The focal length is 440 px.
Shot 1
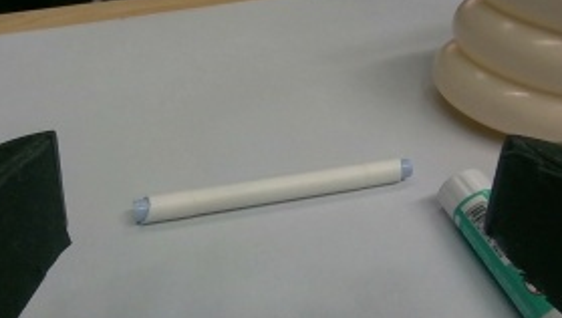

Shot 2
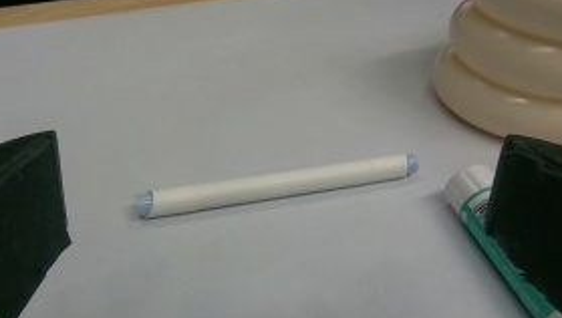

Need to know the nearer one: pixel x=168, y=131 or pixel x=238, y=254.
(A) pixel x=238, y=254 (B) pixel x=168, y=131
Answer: A
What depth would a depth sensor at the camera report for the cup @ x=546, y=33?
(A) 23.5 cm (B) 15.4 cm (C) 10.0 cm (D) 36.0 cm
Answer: A
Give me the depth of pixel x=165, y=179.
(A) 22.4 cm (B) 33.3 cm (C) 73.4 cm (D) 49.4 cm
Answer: A
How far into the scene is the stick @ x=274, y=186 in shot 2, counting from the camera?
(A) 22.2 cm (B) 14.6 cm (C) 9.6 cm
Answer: A
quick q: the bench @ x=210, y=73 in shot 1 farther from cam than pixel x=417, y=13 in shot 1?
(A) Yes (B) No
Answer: B
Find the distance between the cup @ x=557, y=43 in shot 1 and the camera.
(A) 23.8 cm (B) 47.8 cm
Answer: A
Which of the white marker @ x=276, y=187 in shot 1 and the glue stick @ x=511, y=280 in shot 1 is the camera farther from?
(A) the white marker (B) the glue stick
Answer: A
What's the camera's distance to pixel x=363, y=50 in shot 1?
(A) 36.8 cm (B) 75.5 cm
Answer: A
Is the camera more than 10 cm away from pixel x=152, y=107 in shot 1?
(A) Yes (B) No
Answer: A
